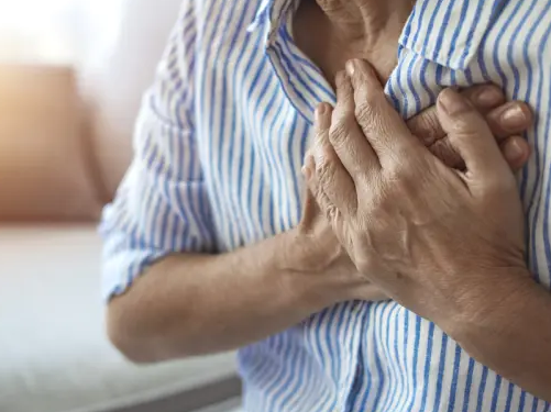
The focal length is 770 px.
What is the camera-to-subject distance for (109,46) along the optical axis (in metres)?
2.25

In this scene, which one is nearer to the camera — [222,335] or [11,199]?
[222,335]

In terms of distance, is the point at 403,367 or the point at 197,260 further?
the point at 197,260

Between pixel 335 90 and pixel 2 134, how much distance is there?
143 centimetres

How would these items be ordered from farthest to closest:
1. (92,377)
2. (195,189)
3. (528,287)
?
1. (92,377)
2. (195,189)
3. (528,287)

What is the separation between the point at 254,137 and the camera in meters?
0.80

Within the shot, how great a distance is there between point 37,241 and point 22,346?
1.80 feet

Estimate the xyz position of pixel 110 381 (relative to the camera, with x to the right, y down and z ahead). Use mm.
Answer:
(-293, 313, 1361)

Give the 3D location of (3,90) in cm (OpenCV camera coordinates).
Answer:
(-70, -30, 199)

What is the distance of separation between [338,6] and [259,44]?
10 centimetres

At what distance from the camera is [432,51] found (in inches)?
24.6

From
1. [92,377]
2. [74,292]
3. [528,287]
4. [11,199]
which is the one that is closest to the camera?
[528,287]

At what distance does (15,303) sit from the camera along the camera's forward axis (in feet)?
5.03

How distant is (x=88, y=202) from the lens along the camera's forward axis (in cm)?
208

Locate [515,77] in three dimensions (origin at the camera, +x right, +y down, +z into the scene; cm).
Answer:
(19, -10, 62)

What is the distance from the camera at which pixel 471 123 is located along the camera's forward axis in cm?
61

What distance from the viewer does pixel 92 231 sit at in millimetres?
2029

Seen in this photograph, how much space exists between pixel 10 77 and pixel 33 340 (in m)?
0.87

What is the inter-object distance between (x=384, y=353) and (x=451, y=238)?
0.15m

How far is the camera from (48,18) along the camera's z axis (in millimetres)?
2345

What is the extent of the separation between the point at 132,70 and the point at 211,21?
141cm

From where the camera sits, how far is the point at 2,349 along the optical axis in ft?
4.46

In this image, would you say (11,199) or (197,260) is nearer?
(197,260)
